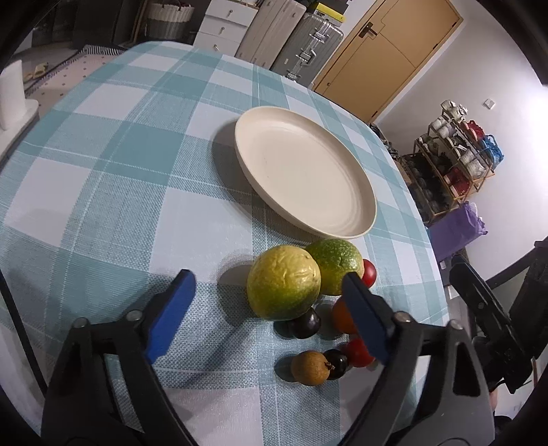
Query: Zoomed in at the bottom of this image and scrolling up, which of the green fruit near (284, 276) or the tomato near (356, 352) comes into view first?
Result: The tomato.
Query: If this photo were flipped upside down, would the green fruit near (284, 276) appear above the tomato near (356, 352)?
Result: No.
